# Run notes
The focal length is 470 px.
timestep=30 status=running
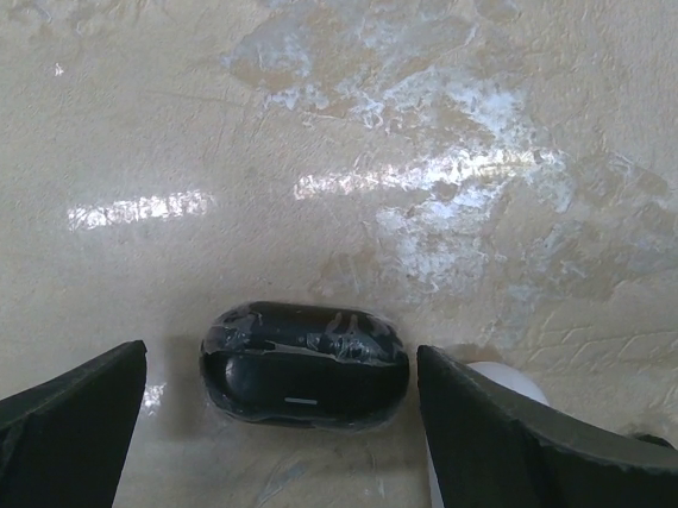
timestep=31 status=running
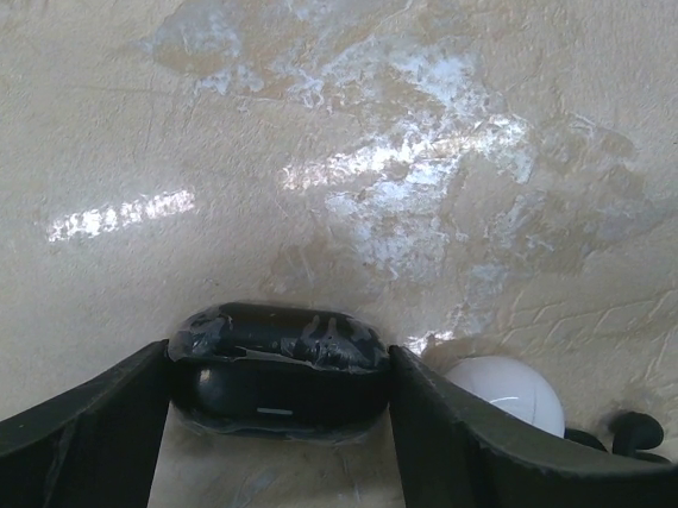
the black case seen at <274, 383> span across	4 cm
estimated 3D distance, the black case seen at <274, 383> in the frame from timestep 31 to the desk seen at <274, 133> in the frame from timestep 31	8 cm
